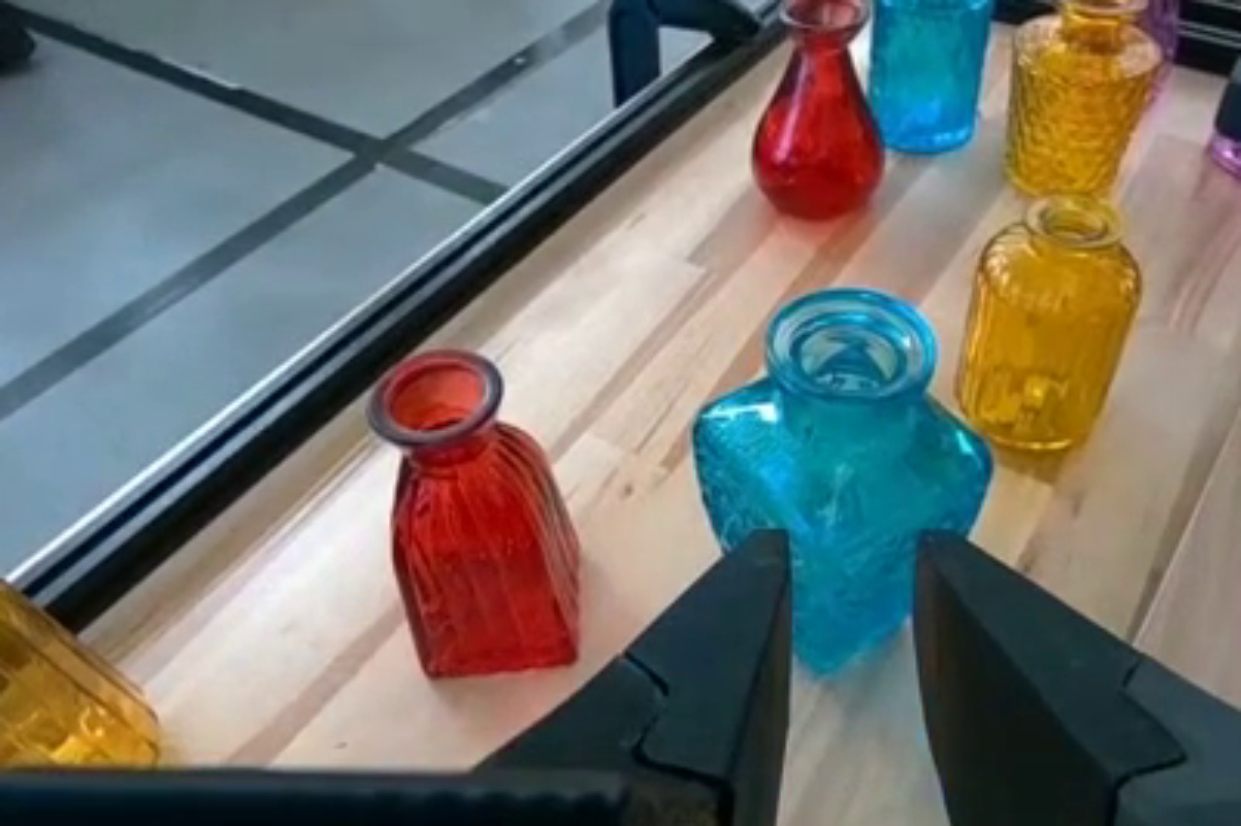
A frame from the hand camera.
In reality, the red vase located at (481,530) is 5.0 cm wide.
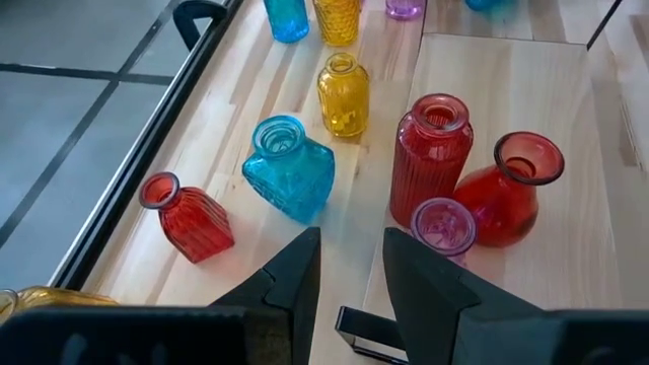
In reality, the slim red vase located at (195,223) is 5.5 cm wide.
